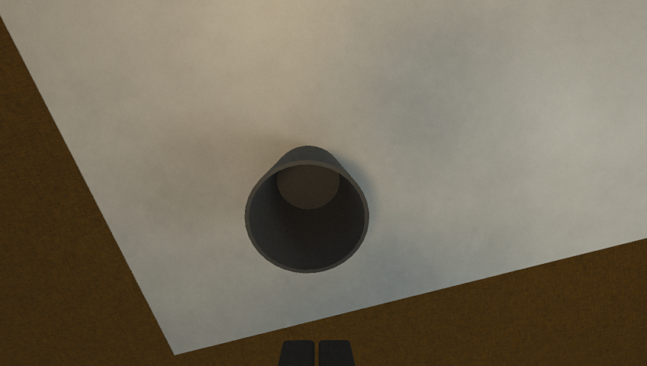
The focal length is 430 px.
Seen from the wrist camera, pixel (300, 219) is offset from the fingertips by 0.014 metres left.
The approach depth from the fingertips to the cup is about 0.255 metres.
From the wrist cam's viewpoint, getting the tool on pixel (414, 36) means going up.
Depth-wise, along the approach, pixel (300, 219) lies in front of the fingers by 0.243 metres.
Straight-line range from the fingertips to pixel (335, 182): 0.263 metres.
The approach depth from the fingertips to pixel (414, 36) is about 0.263 metres.
